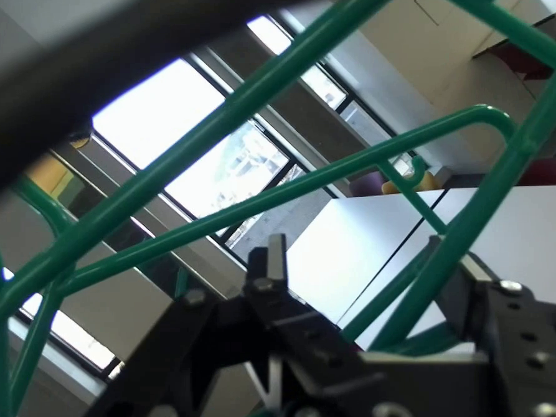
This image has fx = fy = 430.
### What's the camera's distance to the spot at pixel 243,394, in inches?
Approximately 131.3 in.

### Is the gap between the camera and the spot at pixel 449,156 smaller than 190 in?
yep

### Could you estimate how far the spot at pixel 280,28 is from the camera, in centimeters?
355.6 cm from the camera.

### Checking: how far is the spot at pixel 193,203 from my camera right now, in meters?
3.380 m from the camera.

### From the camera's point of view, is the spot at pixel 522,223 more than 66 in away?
nope

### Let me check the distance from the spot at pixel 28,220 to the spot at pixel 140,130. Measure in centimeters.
Around 100.9 cm.

